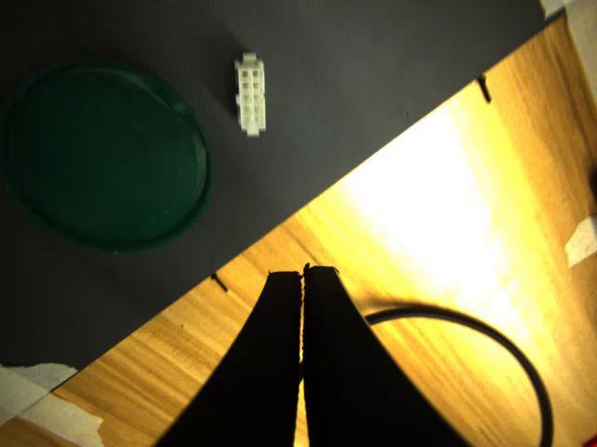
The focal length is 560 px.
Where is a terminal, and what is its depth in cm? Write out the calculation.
Position in the image: (249, 92)
Opposite edges: (249, 52), (251, 136)
Apparent size = √((251 - 249)² + (136 - 52)²) = 84 px
True size ≈ 3.1 cm
Depth = focal length × true size / apparent size = 560 × 3.1 / 84 = 20.7 cm
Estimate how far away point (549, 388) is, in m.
0.337
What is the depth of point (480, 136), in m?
0.240
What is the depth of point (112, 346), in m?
0.260
